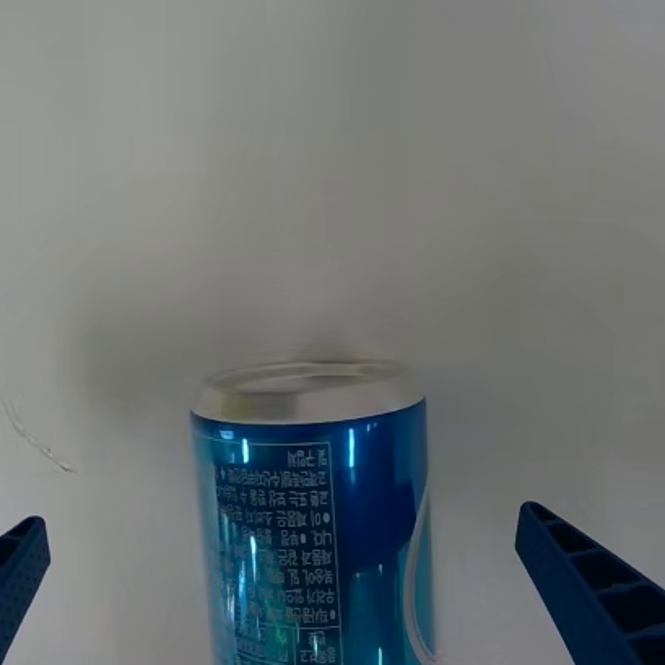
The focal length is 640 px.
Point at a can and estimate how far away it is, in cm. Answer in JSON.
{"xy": [314, 605], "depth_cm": 12.3}
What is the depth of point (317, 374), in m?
0.164
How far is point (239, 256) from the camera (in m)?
0.172
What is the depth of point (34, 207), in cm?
18.5
